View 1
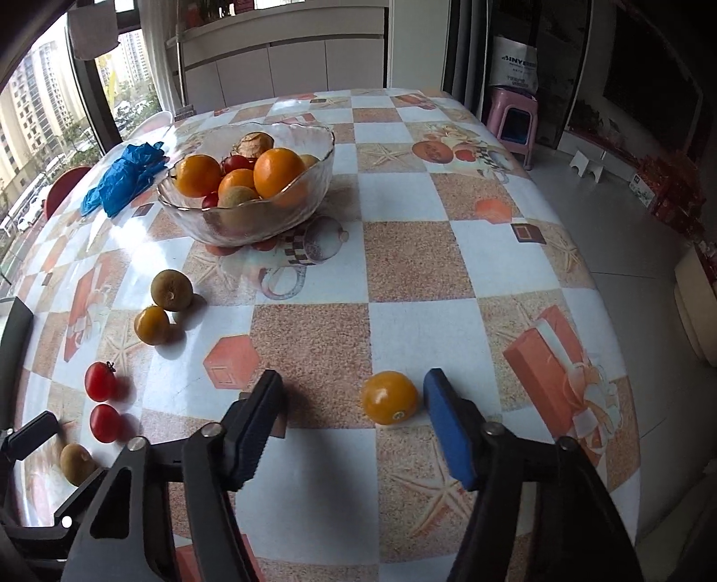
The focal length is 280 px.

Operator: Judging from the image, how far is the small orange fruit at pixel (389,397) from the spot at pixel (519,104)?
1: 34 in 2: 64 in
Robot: 2: 64 in
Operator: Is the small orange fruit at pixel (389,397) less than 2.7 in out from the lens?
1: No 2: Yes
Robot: 1: No
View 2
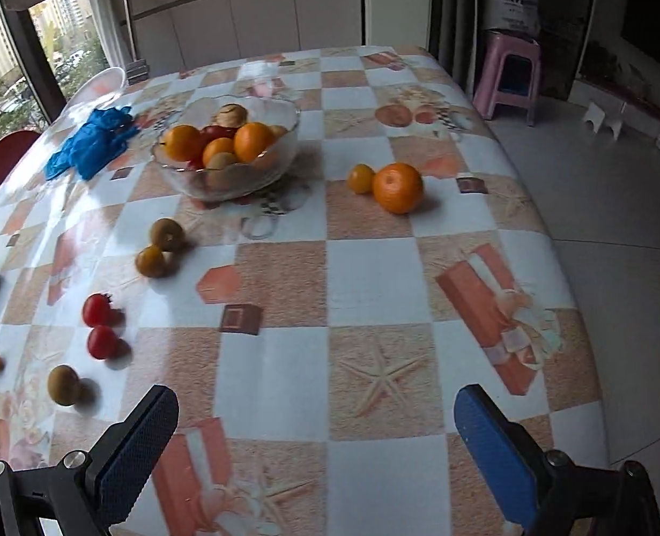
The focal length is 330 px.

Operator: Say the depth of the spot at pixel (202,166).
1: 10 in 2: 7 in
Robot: 1: 10 in
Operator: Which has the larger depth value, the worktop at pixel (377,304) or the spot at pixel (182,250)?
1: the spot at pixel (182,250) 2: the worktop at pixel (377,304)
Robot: 1: the spot at pixel (182,250)
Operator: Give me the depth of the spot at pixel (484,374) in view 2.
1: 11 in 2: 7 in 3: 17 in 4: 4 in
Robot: 2: 7 in
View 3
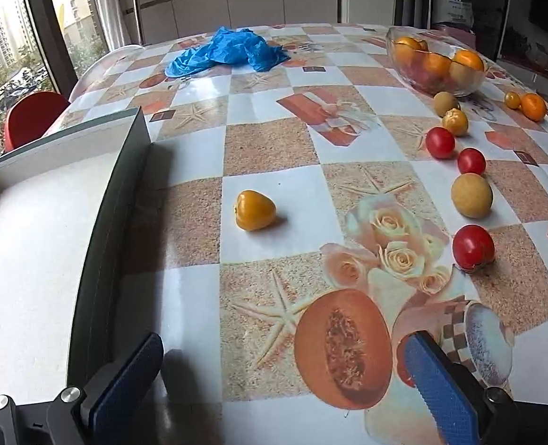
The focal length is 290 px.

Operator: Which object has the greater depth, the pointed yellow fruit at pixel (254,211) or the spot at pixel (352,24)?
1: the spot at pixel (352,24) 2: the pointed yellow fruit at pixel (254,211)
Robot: 1: the spot at pixel (352,24)
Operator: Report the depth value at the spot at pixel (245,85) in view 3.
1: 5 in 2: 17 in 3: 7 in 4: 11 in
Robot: 4: 11 in
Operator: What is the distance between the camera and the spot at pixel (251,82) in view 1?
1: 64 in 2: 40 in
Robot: 2: 40 in
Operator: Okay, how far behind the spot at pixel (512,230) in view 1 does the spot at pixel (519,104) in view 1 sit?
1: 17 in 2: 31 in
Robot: 2: 31 in
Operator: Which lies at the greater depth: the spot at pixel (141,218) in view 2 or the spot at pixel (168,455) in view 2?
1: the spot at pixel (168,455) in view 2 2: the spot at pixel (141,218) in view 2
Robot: 2: the spot at pixel (141,218) in view 2
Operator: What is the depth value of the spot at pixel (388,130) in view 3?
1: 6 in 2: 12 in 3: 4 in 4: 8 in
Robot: 4: 8 in
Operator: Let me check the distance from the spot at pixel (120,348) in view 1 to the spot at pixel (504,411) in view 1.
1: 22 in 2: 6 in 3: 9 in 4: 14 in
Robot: 3: 9 in
